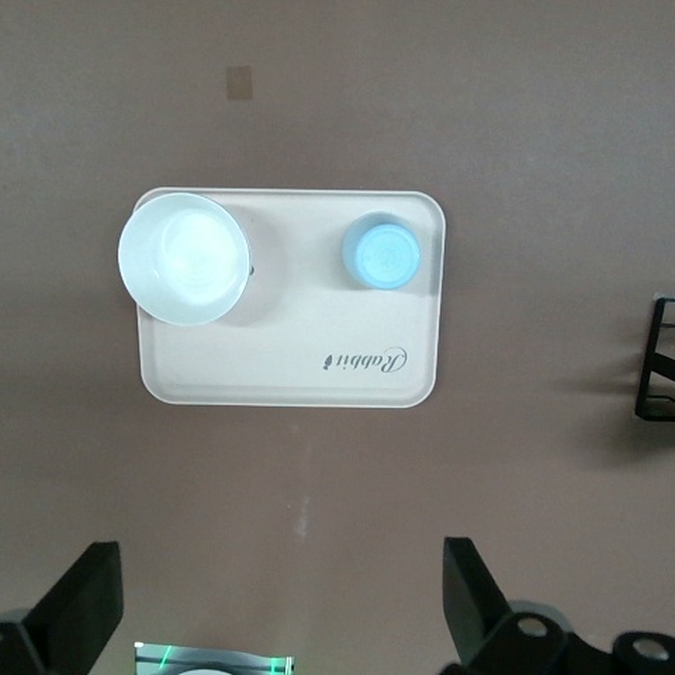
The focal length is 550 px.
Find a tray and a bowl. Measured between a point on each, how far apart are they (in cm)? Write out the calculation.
Tray: pixel (287, 374), depth ~ 57.5 cm
Bowl: pixel (186, 259), depth ~ 53.4 cm
Gap in the image plane ~ 15.1 cm
Depth gap = 57.5 - 53.4 = 4.1 cm
Straight-line distance = sqrt(gap in the image plane**2 + depth gap**2) = sqrt(15.1**2 + 4.1**2) = 15.6 cm
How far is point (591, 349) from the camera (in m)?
0.57
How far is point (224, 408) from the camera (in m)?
0.58
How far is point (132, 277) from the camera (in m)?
0.50
